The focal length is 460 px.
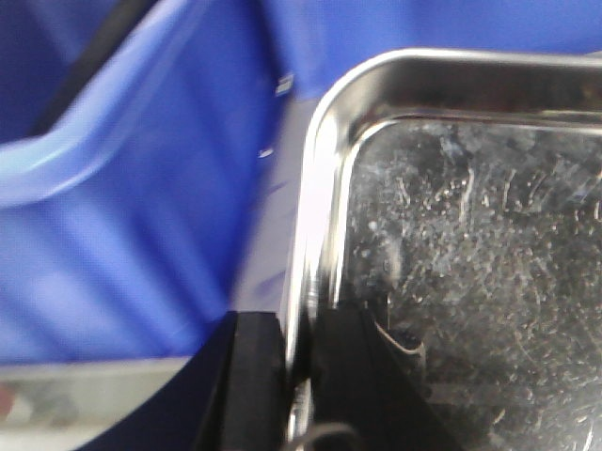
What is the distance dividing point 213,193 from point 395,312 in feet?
0.568

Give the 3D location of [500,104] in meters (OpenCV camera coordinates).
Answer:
(0.066, -0.031, 0.147)

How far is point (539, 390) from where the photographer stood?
5.22 inches

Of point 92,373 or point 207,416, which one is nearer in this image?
point 207,416

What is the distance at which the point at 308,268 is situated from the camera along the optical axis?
13.2 centimetres

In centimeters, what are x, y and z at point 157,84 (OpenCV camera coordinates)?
(-6.0, -5.5, 21.2)

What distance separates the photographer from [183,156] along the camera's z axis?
248mm

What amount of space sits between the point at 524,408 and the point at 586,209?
63mm

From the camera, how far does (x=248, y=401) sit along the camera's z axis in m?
0.085

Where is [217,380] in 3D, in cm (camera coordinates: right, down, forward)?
(-1.3, 3.2, 8.4)

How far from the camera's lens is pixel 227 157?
321 millimetres

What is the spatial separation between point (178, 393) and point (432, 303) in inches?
3.41

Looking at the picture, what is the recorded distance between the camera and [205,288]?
265mm

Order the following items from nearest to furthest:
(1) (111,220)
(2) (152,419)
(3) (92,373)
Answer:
1. (2) (152,419)
2. (1) (111,220)
3. (3) (92,373)

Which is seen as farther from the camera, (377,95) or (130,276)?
(130,276)

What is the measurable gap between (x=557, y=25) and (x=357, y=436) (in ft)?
1.346

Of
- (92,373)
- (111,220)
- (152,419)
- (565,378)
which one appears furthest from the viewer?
(92,373)

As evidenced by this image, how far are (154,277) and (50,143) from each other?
9.2 cm

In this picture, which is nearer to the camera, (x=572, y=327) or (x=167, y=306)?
(x=572, y=327)

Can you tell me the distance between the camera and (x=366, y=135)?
15.1cm

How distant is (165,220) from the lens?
0.229 meters

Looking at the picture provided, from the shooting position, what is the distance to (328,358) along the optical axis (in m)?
0.089

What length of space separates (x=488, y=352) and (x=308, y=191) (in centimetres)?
7.1
